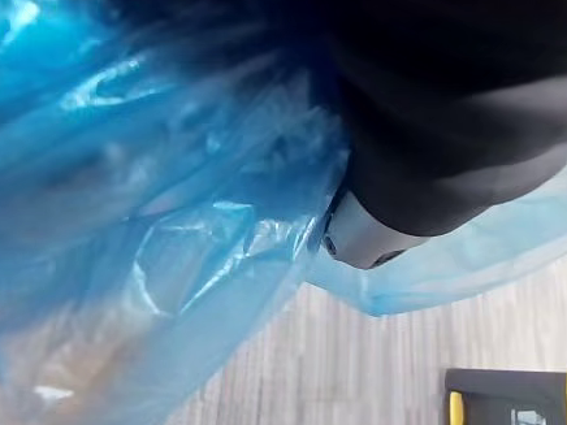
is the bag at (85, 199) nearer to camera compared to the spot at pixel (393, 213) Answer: no
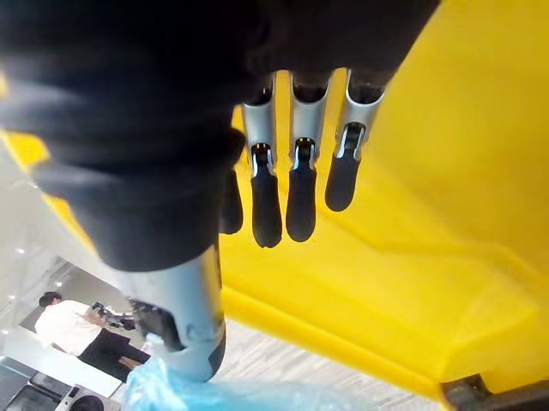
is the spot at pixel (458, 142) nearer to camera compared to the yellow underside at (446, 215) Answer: yes
